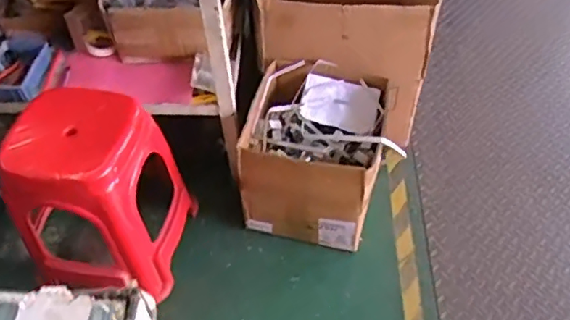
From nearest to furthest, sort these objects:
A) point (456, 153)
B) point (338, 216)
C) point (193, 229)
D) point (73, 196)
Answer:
1. point (73, 196)
2. point (338, 216)
3. point (193, 229)
4. point (456, 153)

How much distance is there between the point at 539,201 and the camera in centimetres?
164.1

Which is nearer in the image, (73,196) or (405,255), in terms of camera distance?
(73,196)

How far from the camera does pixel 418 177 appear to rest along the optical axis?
169.5cm

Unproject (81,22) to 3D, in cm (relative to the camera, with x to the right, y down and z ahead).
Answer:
(-54.9, -37.3, 148.6)

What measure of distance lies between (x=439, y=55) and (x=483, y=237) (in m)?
0.76

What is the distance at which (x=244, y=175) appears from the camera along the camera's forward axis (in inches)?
54.52

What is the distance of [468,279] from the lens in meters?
1.48

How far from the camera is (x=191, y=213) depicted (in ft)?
5.23

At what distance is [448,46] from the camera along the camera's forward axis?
6.737 ft

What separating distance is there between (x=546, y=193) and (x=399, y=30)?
0.69m

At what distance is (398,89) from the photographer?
1564 millimetres

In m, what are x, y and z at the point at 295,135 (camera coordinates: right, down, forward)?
(0.028, -0.064, 1.458)

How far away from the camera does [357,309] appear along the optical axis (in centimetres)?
142.4

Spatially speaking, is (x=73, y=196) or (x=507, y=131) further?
(x=507, y=131)

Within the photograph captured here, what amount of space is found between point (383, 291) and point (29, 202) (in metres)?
0.90

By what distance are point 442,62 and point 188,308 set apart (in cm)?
124.7

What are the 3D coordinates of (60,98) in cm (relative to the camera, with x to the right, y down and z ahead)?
(-52.6, -14.4, 129.0)

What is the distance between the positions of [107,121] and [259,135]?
39.1 centimetres

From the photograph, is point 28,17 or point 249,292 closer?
point 249,292

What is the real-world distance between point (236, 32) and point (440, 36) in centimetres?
91.4

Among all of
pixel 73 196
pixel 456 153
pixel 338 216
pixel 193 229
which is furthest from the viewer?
pixel 456 153

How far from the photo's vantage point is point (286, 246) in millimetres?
1538
